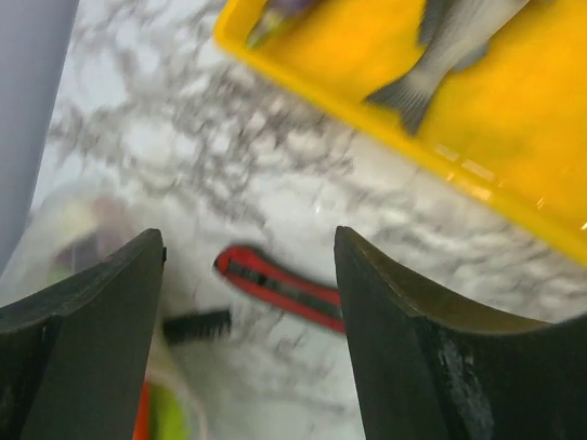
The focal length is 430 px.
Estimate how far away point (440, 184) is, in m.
0.302
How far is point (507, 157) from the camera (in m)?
0.281
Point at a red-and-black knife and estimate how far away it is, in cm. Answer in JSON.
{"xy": [244, 266], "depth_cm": 35.5}
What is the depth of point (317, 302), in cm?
32.0
